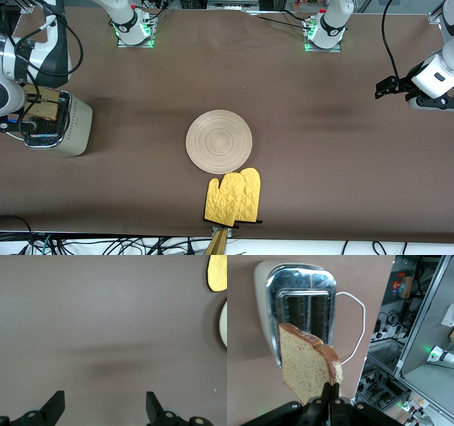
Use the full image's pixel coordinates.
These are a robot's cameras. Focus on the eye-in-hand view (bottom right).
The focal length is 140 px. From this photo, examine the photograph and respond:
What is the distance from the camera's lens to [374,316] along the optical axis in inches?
28.80

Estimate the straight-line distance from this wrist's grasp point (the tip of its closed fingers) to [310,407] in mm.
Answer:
57

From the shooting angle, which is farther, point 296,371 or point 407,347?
point 407,347

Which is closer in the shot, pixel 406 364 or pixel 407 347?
pixel 407 347

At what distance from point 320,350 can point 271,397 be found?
1.779 feet

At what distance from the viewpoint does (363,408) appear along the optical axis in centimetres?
10.5

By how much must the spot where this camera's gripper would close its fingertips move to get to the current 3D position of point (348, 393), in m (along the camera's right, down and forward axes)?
(0.061, 0.293, 0.769)

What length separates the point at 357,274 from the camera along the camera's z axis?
0.553m

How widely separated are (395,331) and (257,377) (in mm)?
2092

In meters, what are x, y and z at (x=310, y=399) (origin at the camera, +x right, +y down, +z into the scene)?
(-0.028, 0.053, 0.126)

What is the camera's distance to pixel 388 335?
214.6 centimetres

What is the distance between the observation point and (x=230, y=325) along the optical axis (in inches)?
15.10

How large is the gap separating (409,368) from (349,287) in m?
1.206

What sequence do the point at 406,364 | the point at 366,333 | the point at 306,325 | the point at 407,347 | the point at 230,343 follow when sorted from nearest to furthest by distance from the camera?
the point at 306,325
the point at 230,343
the point at 366,333
the point at 407,347
the point at 406,364

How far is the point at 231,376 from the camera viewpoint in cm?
44.3

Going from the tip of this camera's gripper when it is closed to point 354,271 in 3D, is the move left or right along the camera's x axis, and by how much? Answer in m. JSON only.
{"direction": "right", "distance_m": 0.063}

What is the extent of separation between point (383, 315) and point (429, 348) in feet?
2.208

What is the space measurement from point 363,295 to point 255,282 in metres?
0.421

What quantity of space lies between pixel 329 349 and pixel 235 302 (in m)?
0.356

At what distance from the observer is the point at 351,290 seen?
0.570 metres

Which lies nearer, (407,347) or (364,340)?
(364,340)

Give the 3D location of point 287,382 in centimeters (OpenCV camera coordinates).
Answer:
(-9.5, 7.3, 24.2)

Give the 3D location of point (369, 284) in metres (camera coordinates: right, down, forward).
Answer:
(0.127, -0.255, 0.614)

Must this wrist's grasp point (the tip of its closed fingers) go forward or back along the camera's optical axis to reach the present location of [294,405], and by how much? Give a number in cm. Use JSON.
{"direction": "back", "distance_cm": 5.5}

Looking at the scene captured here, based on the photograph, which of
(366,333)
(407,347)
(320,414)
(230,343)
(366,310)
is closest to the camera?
(320,414)

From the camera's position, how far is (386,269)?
0.634m

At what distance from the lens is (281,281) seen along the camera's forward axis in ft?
0.822
